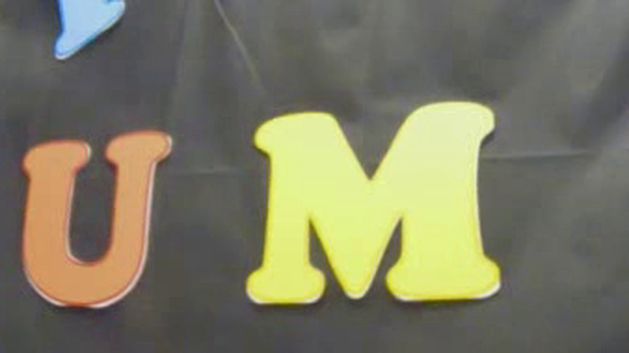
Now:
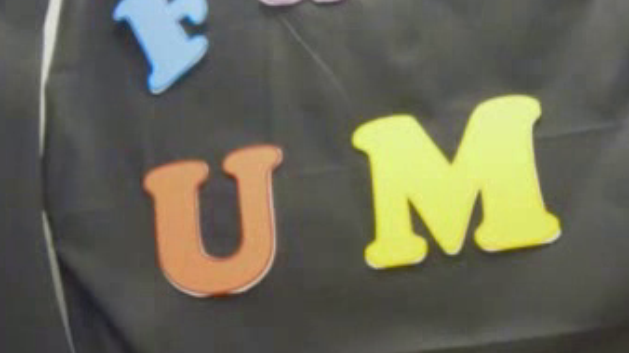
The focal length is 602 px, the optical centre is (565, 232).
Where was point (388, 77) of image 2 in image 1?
[311, 64]
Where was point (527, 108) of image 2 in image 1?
[477, 120]
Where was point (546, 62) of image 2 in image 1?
[509, 66]
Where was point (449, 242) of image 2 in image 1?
[353, 281]
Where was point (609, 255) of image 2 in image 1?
[560, 322]
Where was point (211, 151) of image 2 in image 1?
[98, 132]
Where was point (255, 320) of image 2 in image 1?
[115, 344]
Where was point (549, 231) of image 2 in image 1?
[485, 282]
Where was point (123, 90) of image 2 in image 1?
[30, 52]
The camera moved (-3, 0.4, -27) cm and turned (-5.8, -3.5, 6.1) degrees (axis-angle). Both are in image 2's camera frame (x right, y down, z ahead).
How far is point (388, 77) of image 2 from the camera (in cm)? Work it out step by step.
In image 1: (311, 64)
Lens distortion: too large to triangulate
Depth: about 108.4 cm
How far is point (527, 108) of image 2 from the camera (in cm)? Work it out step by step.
In image 1: (477, 120)
Lens distortion: too large to triangulate
Depth: about 110.3 cm
